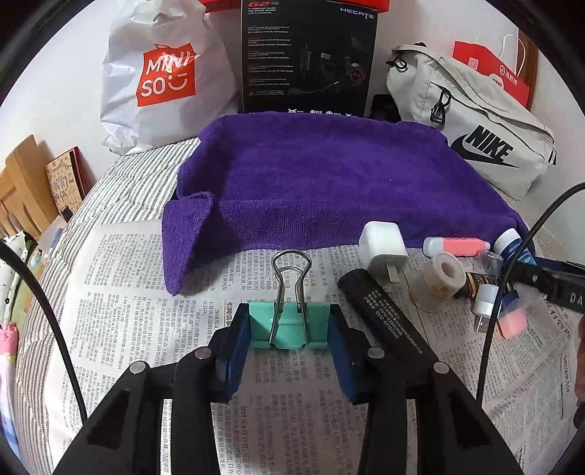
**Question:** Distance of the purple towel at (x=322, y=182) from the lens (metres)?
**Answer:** Relative to the camera, the purple towel at (x=322, y=182) sits at a depth of 0.20 metres.

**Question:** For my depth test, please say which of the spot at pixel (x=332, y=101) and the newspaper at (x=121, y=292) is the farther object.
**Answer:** Seen from the camera, of the spot at pixel (x=332, y=101) and the newspaper at (x=121, y=292) the further one is the spot at pixel (x=332, y=101).

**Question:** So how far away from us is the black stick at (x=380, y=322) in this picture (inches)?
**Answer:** The estimated depth of the black stick at (x=380, y=322) from the camera is 4 inches.

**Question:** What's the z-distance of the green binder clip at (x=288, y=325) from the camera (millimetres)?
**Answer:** From the lens, the green binder clip at (x=288, y=325) is about 114 millimetres away.

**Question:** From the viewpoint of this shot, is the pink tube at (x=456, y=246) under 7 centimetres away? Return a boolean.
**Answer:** false

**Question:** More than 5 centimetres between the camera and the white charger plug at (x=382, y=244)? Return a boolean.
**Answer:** true

